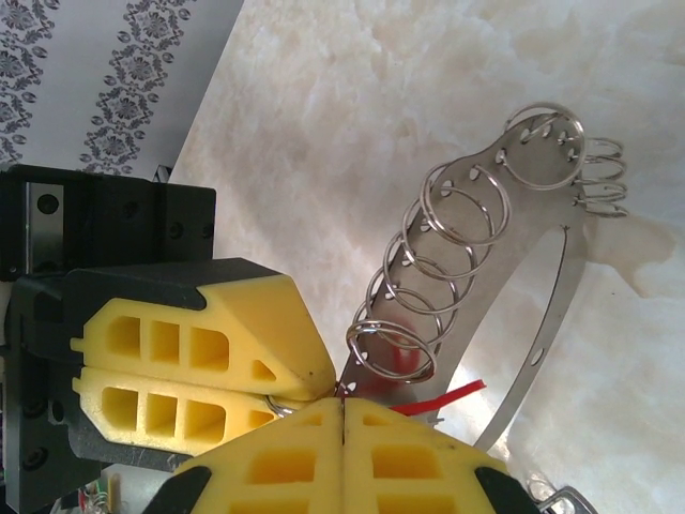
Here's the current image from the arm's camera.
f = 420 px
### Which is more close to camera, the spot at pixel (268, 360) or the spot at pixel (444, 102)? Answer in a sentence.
Between the spot at pixel (268, 360) and the spot at pixel (444, 102), the lens is nearest to the spot at pixel (268, 360).

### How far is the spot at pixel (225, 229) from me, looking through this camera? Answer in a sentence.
The picture puts the spot at pixel (225, 229) at a depth of 0.452 metres.

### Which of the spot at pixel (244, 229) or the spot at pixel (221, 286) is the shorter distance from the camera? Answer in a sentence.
Of the spot at pixel (221, 286) and the spot at pixel (244, 229), the one nearer the lens is the spot at pixel (221, 286).

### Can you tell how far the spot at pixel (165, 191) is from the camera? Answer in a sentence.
The distance between the lens and the spot at pixel (165, 191) is 0.150 metres.

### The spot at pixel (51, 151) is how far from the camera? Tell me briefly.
The spot at pixel (51, 151) sits 0.573 metres from the camera.

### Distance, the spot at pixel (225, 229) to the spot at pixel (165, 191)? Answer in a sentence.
Measured point to point, the spot at pixel (225, 229) and the spot at pixel (165, 191) are 0.309 metres apart.

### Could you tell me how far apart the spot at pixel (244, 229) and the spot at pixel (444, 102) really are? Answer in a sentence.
Between the spot at pixel (244, 229) and the spot at pixel (444, 102), the distance is 0.237 metres.

